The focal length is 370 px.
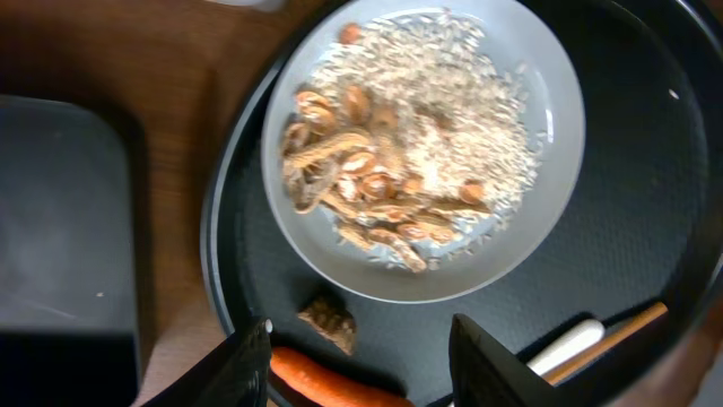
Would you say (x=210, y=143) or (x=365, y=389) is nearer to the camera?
(x=210, y=143)

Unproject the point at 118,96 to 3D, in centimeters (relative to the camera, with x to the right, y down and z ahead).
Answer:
(-13.4, -5.9, 20.0)

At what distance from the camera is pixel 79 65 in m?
0.19

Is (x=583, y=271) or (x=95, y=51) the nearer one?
(x=95, y=51)

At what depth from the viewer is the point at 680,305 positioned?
28.4 cm

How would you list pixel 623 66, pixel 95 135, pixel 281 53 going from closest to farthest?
pixel 281 53
pixel 95 135
pixel 623 66

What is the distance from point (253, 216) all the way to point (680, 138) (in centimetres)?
28.9

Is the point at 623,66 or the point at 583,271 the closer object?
the point at 623,66

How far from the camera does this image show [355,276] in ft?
0.79

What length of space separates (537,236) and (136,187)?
0.803 feet

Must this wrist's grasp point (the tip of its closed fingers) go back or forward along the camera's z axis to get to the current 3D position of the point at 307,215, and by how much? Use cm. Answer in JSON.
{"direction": "forward", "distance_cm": 12.9}

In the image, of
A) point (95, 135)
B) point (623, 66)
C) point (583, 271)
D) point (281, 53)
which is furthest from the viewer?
point (583, 271)

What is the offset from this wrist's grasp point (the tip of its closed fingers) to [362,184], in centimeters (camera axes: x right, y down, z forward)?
(0.1, -4.5, 11.7)

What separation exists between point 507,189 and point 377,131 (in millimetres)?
99

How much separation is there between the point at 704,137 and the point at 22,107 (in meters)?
0.42

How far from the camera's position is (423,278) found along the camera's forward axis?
0.25m

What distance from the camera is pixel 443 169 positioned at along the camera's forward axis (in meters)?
0.21

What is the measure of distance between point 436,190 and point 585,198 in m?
0.12

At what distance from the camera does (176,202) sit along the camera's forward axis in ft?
0.73

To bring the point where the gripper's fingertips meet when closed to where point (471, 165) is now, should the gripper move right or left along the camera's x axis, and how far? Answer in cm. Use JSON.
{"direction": "right", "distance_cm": 6.6}

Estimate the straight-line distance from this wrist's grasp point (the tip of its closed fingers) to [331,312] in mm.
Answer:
151

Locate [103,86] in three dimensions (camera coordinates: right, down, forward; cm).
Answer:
(-14.1, -6.4, 19.7)

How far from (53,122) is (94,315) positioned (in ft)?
0.41

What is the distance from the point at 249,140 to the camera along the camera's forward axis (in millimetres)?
203

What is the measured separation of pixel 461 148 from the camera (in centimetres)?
21.1

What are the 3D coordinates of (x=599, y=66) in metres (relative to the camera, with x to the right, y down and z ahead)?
(0.145, -0.084, 0.223)

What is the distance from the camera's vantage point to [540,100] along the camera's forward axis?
219 mm
